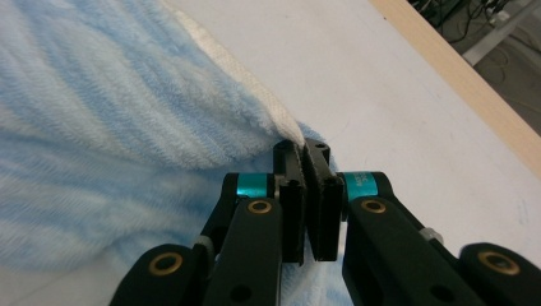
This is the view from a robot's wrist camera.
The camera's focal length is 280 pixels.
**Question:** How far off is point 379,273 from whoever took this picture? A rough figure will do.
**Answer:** about 6 cm

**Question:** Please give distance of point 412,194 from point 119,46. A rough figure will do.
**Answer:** about 19 cm

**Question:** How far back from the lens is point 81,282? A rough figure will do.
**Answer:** about 11 cm

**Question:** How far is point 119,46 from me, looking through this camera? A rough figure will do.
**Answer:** about 14 cm

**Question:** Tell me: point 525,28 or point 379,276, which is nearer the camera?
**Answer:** point 379,276

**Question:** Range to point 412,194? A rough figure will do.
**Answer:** about 18 cm

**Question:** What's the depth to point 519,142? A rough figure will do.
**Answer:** about 22 cm

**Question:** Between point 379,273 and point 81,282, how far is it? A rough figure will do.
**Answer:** about 11 cm

